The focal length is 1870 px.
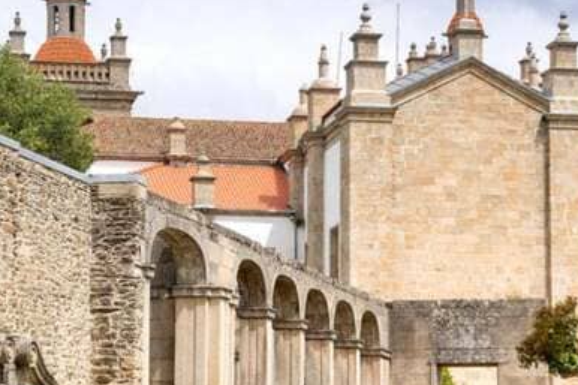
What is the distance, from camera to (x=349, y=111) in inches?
1934

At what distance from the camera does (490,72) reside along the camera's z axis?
49528 millimetres

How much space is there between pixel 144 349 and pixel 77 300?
3.48 ft

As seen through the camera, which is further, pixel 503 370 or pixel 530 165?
pixel 530 165

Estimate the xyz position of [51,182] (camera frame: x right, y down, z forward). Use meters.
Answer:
(-2.40, -0.11, 18.76)

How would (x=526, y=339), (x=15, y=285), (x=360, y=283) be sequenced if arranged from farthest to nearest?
(x=360, y=283), (x=526, y=339), (x=15, y=285)

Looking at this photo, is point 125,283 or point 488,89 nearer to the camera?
point 125,283

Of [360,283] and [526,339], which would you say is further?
[360,283]

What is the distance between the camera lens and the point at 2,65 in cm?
5005

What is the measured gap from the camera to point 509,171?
49.4 metres

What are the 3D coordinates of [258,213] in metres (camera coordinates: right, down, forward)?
(-1.01, 0.69, 61.69)

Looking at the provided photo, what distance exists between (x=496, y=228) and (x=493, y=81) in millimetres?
3904

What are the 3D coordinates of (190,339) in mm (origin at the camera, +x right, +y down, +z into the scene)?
(-1175, 1760, 22336)

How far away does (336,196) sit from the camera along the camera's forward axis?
167ft

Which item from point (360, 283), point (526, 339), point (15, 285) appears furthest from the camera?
point (360, 283)

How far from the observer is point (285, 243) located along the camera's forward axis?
60949 millimetres

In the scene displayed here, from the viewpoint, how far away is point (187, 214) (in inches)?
855

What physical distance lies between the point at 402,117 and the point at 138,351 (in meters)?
30.1

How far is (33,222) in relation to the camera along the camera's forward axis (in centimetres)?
1825

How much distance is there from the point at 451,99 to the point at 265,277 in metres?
24.8

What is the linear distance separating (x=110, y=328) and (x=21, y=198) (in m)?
2.40

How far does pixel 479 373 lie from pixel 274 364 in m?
18.9

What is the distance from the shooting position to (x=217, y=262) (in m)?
22.7
